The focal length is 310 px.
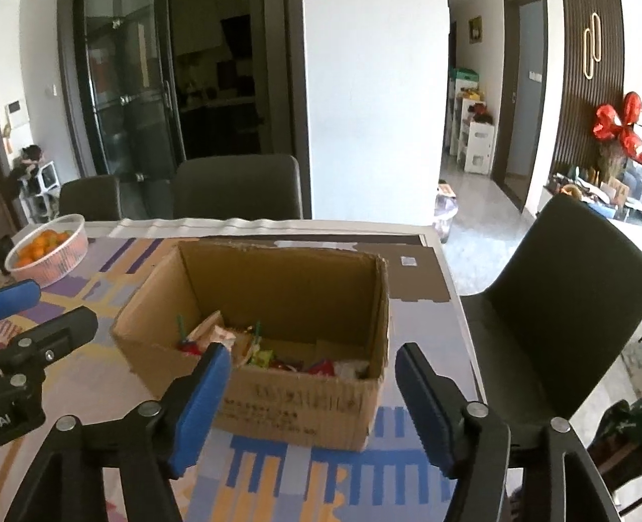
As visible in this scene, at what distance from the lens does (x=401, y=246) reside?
0.591 metres

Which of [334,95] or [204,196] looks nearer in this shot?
[204,196]

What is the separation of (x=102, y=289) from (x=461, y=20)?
4.989 metres

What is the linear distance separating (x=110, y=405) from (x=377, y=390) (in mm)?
343

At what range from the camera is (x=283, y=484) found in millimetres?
246

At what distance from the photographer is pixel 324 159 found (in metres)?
1.336

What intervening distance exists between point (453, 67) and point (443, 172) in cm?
186.8

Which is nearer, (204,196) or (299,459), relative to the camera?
(299,459)

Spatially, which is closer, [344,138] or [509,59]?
[344,138]

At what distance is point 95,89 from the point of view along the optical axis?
4.299 feet

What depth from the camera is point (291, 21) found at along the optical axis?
0.988 metres

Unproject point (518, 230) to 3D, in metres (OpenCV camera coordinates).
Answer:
(1.589, -0.250, 2.118)

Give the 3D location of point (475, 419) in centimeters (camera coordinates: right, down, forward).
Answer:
(4.0, 4.0, 6.5)

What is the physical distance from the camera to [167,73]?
1245 millimetres

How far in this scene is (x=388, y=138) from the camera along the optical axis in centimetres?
124.7

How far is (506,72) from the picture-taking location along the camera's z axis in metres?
2.347

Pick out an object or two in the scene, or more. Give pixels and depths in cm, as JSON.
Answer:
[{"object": "snacks", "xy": [258, 356], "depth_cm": 35.3}]

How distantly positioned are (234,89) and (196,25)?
901mm
